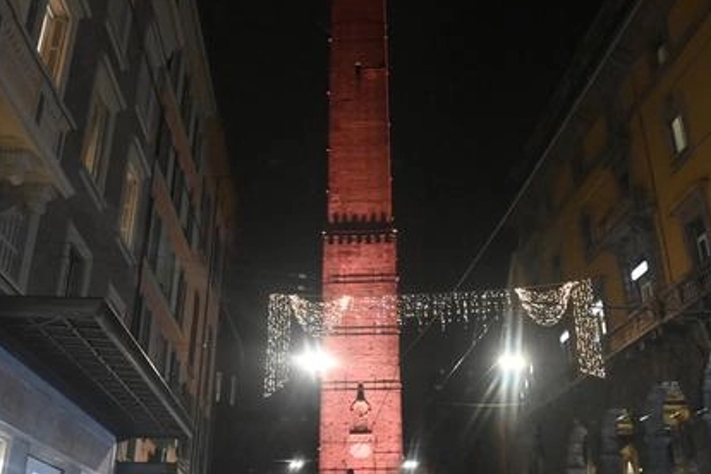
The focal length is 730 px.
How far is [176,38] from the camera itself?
73.1 ft

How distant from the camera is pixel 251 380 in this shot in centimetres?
6582

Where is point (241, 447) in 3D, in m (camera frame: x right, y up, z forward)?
(-9.42, -17.51, 60.71)

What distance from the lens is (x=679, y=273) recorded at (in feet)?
76.3

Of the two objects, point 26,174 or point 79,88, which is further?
point 79,88

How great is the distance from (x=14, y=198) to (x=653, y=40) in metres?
23.5

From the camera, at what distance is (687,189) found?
23.1 metres

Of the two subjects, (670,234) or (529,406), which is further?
(529,406)

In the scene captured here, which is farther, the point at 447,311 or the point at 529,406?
the point at 529,406

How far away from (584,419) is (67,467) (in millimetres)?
20169

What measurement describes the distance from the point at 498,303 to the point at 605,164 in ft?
36.1

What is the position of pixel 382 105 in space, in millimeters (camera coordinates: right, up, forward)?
(2057, 9834, 55176)

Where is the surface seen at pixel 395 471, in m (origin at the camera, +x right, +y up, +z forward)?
(3.04, -17.39, 53.87)

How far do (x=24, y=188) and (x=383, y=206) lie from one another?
43223mm

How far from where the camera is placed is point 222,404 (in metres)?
48.3

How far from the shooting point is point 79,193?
14349mm

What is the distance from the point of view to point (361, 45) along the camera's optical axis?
55538mm

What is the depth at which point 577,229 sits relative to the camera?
104 ft

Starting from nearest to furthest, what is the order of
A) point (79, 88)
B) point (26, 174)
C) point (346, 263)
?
point (26, 174), point (79, 88), point (346, 263)

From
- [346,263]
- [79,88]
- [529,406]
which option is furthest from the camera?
[346,263]

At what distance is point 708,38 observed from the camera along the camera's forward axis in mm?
22839

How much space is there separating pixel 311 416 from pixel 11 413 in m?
61.7

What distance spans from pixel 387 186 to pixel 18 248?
42.5 meters
